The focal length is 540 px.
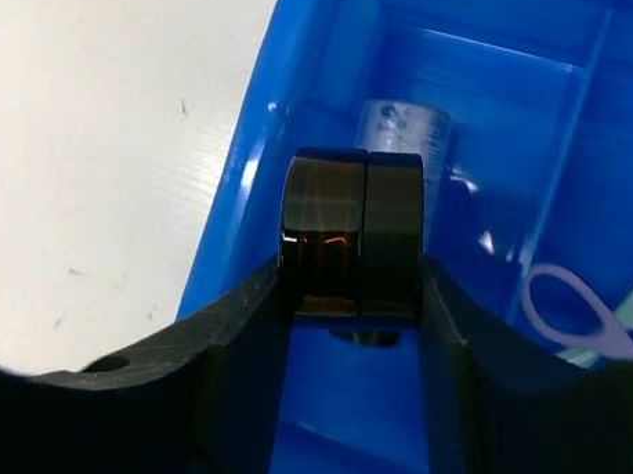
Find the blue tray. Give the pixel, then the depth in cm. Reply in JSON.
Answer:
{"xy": [252, 145], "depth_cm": 16.0}

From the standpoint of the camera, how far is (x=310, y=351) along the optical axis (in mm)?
236

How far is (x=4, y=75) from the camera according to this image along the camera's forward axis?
286mm

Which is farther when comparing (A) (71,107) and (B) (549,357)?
(A) (71,107)

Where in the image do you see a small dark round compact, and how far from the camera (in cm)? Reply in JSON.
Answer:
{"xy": [351, 214], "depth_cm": 12.0}

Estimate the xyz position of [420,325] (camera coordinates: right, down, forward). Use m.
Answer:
(0.024, 0.020, 0.124)

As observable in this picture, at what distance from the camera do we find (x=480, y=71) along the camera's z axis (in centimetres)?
21.0

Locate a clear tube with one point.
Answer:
(404,129)

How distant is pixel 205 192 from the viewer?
0.835 feet

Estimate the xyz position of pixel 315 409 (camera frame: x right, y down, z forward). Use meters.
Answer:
(0.000, 0.072, 0.234)

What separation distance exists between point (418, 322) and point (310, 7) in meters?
0.094

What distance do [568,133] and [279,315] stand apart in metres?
0.123

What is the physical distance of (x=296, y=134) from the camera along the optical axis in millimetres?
168

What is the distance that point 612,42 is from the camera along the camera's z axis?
16.7cm

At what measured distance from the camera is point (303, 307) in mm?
126

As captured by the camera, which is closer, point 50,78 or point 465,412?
point 465,412

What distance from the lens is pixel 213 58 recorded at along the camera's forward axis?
252 mm

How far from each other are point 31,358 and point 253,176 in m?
0.188

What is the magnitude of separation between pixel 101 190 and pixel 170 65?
0.068m
